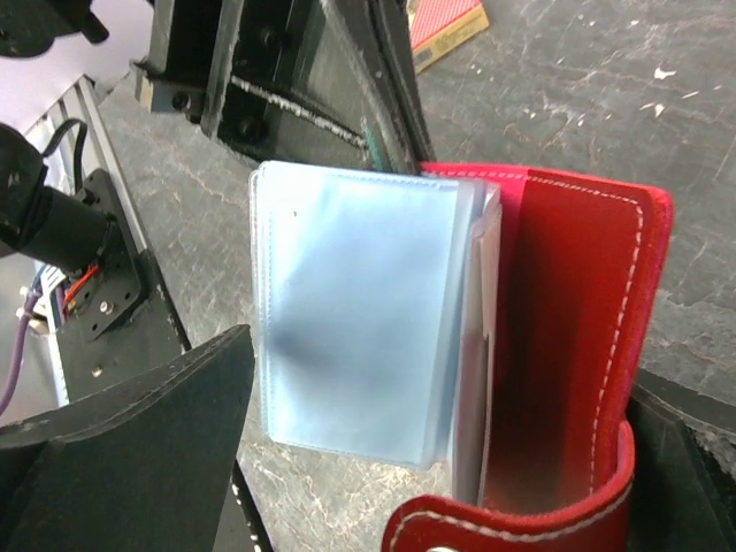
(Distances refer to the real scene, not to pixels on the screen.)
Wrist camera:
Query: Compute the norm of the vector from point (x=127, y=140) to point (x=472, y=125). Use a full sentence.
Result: The estimated distance from point (x=472, y=125) to point (x=127, y=140) is 39.5 centimetres.
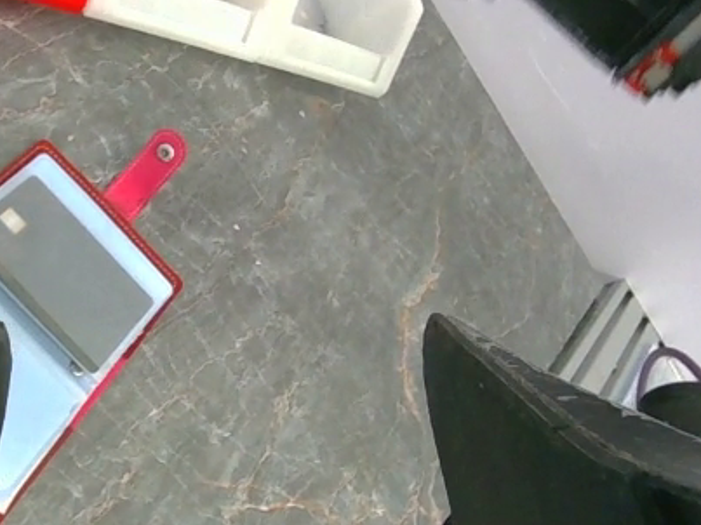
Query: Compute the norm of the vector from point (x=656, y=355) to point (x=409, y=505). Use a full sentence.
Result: The estimated distance from point (x=409, y=505) to point (x=656, y=355) is 42.2 centimetres.
